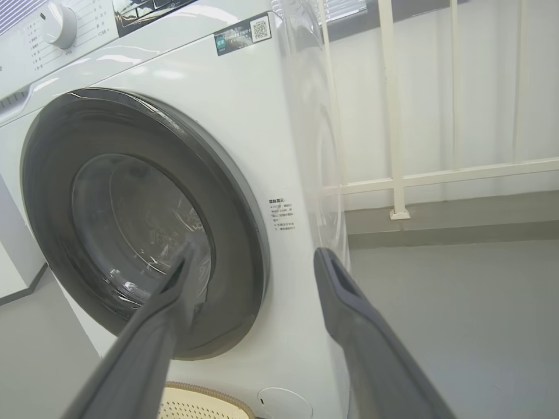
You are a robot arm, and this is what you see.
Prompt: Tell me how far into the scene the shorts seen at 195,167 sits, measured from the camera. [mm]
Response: Not in view.

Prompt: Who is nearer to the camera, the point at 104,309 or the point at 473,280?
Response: The point at 104,309.

